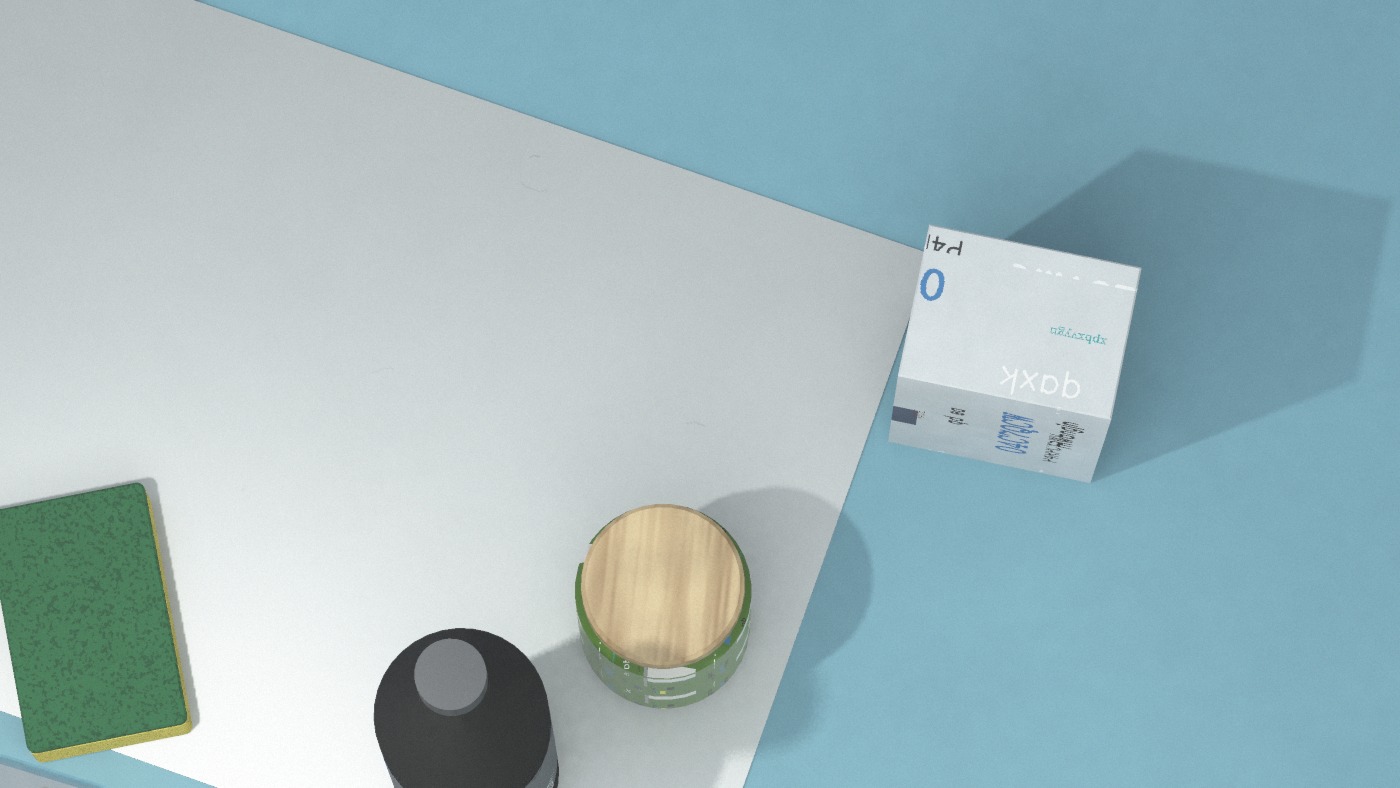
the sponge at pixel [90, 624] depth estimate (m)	2.86
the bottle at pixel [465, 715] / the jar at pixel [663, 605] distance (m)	0.19
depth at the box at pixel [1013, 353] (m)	2.76
